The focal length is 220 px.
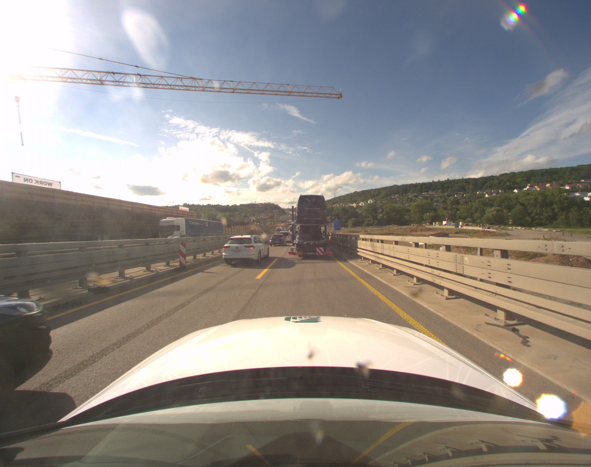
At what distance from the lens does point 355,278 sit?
24.2ft

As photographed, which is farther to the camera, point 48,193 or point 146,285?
point 48,193

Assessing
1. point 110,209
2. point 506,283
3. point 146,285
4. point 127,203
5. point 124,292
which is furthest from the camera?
point 127,203

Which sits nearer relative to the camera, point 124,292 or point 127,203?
point 124,292

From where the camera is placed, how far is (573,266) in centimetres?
249

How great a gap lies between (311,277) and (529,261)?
549 centimetres

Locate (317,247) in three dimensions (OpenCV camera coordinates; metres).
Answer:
(1.01, 0.82, 12.29)

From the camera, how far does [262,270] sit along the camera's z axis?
30.0 feet

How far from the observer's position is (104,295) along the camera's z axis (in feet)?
18.6

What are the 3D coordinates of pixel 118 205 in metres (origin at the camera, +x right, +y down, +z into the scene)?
(-22.12, -3.19, 27.01)

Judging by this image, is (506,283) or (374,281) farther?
(374,281)

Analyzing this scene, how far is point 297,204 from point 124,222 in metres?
30.1

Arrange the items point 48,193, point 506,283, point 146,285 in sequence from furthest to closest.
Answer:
point 48,193
point 146,285
point 506,283

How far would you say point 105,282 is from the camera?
685 cm

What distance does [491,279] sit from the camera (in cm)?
351

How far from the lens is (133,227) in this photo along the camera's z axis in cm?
3295

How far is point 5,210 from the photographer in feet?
63.8

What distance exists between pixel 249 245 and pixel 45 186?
73.6 feet

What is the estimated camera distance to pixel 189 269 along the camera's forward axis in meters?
9.67

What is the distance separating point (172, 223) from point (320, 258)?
83.4 ft

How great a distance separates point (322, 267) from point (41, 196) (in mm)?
25498

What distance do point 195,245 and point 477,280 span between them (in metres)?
12.8

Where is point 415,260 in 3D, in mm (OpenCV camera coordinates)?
(3066, 755, 5870)
